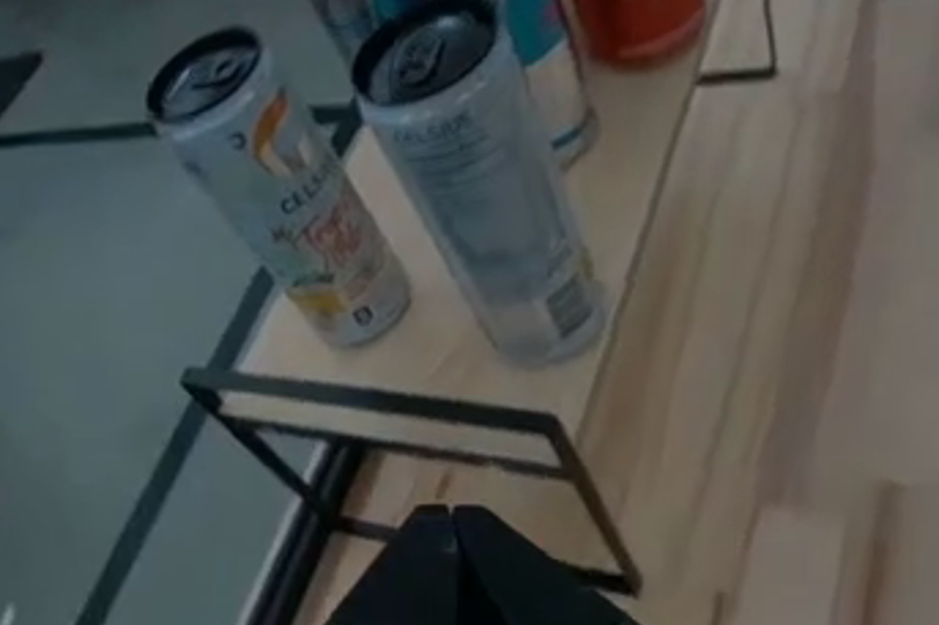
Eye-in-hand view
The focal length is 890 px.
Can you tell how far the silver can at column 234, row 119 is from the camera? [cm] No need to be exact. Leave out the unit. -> 34
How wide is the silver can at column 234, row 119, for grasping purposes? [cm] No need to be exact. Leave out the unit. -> 5
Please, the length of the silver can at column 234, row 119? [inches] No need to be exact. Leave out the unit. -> 6
